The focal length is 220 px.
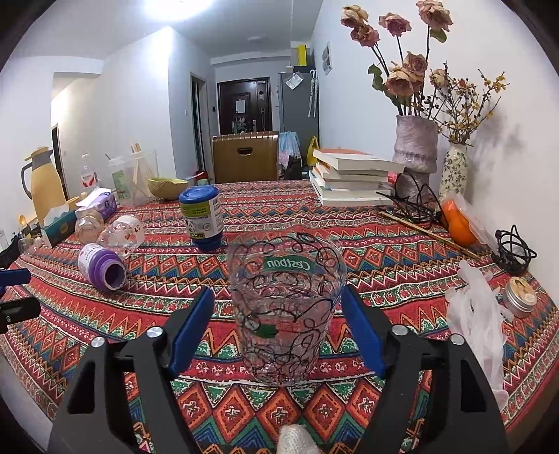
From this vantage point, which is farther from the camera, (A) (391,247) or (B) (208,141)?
(B) (208,141)

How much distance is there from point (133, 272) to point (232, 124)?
4.826 metres

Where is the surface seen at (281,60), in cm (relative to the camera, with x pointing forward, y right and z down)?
(357.0, 7.8, -369.4)

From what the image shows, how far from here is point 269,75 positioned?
3788mm

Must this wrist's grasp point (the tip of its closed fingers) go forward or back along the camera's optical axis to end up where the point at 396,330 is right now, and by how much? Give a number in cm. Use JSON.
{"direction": "back", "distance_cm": 5.9}

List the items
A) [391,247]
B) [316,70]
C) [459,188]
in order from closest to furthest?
1. [391,247]
2. [459,188]
3. [316,70]

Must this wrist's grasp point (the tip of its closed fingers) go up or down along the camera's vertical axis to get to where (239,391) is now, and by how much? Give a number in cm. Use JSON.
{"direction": "down", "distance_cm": 9.4}

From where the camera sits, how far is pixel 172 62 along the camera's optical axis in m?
1.982

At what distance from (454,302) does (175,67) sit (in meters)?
3.483

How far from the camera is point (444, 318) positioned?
7.04 inches

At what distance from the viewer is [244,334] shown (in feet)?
0.366

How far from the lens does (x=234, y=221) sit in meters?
0.438

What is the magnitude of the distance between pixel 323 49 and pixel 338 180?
2.278m

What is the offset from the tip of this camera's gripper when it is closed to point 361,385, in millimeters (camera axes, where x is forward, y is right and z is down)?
(6, 69, 92)

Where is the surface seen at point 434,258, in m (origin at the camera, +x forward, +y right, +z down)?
(0.277, 0.251, 0.044)

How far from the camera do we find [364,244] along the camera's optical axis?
33.4cm

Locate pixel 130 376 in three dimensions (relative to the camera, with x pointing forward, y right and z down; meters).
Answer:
(0.135, -0.143, 0.140)

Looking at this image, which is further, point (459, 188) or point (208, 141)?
point (208, 141)

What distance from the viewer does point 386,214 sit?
16.56 inches

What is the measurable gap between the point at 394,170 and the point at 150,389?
57.2 cm

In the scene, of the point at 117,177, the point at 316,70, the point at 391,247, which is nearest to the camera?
the point at 391,247

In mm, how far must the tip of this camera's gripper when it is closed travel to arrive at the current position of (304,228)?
272

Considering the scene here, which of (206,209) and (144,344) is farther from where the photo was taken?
(206,209)

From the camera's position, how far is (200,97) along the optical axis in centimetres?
335.8

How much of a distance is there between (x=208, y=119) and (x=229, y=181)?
337.4cm

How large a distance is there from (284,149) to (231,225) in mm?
2337

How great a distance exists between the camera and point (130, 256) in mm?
329
